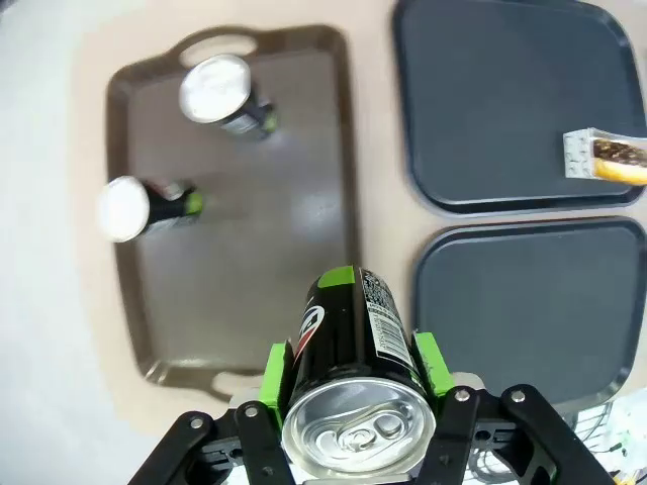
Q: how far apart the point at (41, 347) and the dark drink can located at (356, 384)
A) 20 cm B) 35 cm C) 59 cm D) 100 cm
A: C) 59 cm
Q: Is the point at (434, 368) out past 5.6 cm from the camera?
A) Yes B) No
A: A) Yes
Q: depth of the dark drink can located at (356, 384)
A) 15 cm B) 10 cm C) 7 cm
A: B) 10 cm
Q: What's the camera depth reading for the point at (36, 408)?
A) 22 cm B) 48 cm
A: B) 48 cm
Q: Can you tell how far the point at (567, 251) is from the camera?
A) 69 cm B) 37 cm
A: B) 37 cm
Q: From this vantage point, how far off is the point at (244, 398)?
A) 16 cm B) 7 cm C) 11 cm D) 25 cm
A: C) 11 cm
